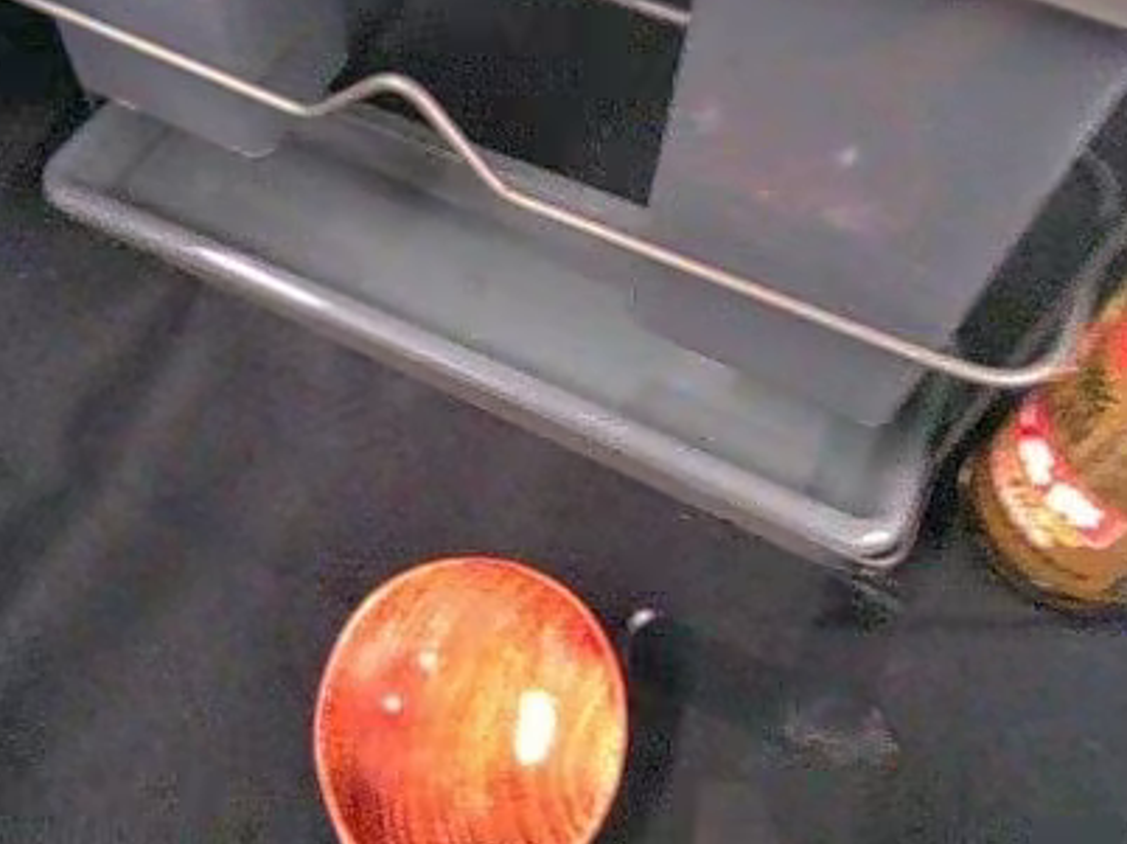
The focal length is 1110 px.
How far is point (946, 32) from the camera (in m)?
0.151
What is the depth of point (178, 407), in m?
0.290
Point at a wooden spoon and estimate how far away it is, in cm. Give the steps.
Position in the image: (466, 727)
Opposite edges: (333, 825), (619, 767)
Size in the image = √((619 - 333)² + (825 - 767)²) = 292 px
Real size ≈ 5.7 cm
Distance = focal length × real size / size in the image = 1110 × 5.7 / 292 = 21.7 cm
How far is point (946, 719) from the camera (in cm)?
24.1
